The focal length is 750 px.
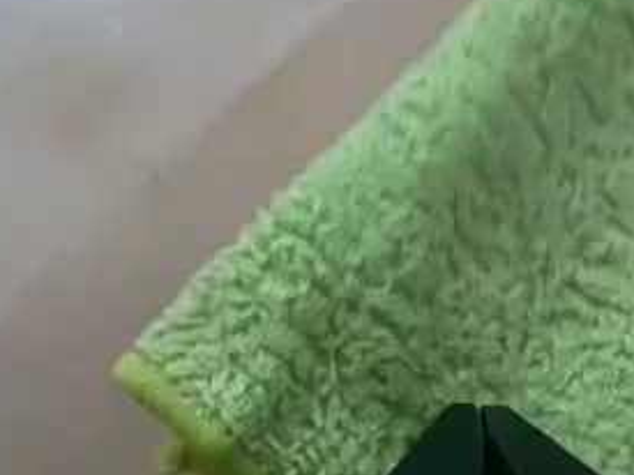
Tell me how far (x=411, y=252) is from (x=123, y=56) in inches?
2.72

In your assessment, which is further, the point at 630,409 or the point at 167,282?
the point at 167,282

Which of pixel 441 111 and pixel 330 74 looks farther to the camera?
pixel 330 74

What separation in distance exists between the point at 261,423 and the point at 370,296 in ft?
0.075

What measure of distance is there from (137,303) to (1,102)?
0.148ft

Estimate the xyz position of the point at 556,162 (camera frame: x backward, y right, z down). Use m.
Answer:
(-0.114, 0.037, -0.012)

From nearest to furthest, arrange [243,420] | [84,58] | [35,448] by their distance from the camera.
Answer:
[243,420]
[35,448]
[84,58]

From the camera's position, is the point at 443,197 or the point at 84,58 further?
the point at 84,58

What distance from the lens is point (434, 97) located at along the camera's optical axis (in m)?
0.112

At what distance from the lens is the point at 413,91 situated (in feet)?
0.373

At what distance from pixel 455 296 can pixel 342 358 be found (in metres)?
0.019

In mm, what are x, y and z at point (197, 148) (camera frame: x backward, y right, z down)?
(-136, -20, -15)

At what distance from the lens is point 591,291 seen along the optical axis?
0.109m

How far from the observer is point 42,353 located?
12.6 centimetres

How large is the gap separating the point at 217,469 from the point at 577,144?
73 millimetres

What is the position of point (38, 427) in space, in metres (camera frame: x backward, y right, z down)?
(-0.122, -0.043, 0.030)

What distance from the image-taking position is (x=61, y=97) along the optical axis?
14.2 centimetres

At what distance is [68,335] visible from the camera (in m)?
0.127

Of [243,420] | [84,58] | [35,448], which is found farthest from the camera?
[84,58]

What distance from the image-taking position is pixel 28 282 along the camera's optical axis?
0.130 m

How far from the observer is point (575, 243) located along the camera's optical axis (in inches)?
4.39

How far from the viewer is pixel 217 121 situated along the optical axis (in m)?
0.138
